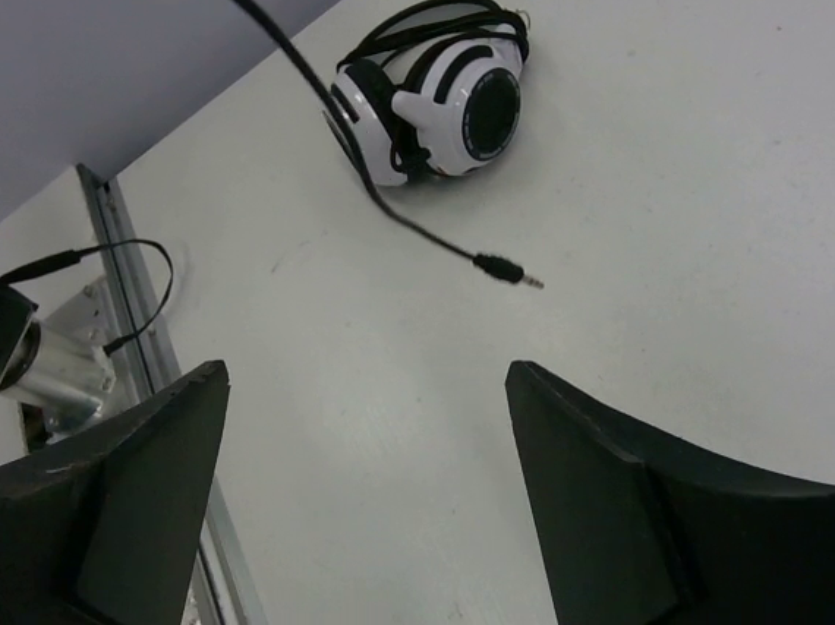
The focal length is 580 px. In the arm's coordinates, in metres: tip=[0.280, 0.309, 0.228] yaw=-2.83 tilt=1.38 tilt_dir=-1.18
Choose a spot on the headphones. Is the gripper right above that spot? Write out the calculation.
Headphones: pixel (448, 119)
Spot straight below the gripper: (524, 500)
Error right in the image ~ -0.004 m
Error up in the image ~ 0.237 m
Image right, in the arm's axes = (cos(yaw), sin(yaw)) = (cos(-2.83), sin(-2.83)) = (-0.952, -0.307)
Image up, in the arm's axes = (-sin(yaw), cos(yaw)) = (0.307, -0.952)
Move = error right * image right + error up * image up = -0.004 * (-0.952, -0.307) + 0.237 * (0.307, -0.952) = (0.077, -0.224) m
New position = tip + move = (0.280, 0.309) + (0.077, -0.224) = (0.357, 0.085) m
Length of the move = sqrt(0.077**2 + (-0.224)**2) = 0.237 m
Lined up (within 0.02 m)? 0.237 >= 0.02, so no
